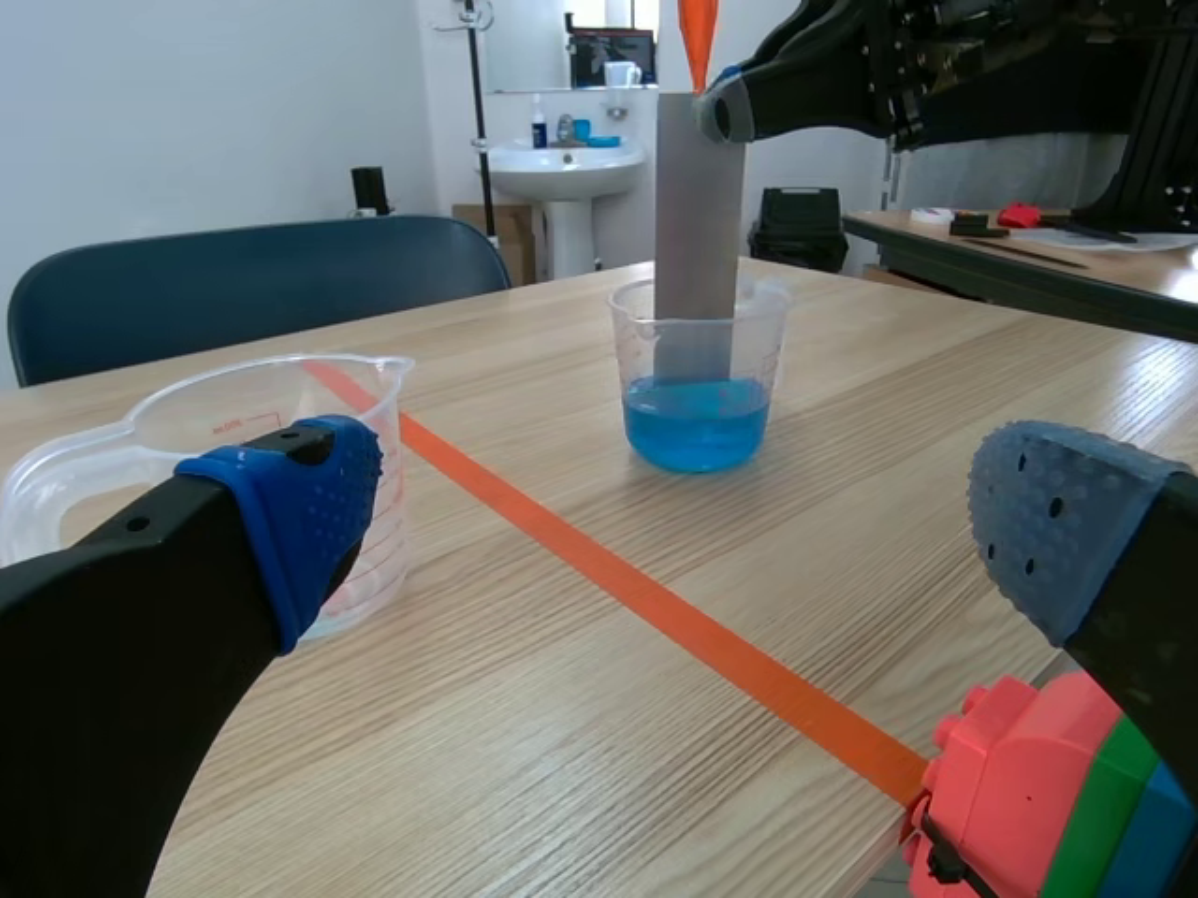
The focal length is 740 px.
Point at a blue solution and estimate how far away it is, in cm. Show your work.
Pixel: (693, 429)
Edges: (625, 424), (764, 427)
Span in pixels = sqrt((764 - 625)**2 + (427 - 424)**2) = 139 px
Physical span ~ 7.3 cm
Distance = focal length * physical span / span in pixels = 740 * 7.3 / 139 = 38.9 cm
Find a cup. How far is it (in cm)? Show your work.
Pixel: (697, 378)
Edges: (619, 377), (775, 375)
Span in pixels = sqrt((775 - 619)**2 + (377 - 375)**2) = 156 px
Physical span ~ 7.9 cm
Distance = focal length * physical span / span in pixels = 740 * 7.9 / 156 = 37.5 cm
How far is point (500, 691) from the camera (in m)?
0.250
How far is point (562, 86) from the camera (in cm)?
276.4
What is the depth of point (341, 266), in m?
0.728
